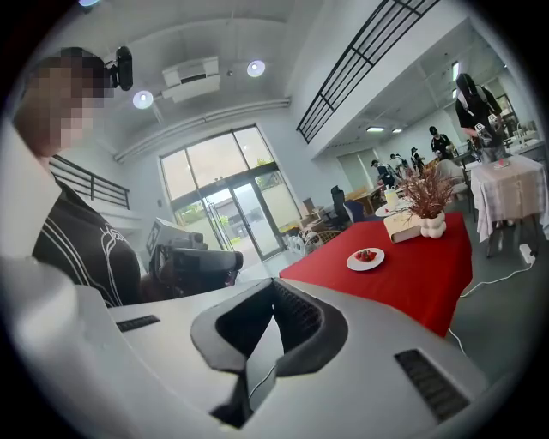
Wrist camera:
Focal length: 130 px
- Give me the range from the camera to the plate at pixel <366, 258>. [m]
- 0.424m
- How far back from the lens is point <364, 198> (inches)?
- 140.0in
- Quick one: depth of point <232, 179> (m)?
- 3.679m
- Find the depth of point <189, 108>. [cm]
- 284.1cm
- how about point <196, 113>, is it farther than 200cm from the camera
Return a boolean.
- true
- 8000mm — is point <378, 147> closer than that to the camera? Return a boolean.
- true
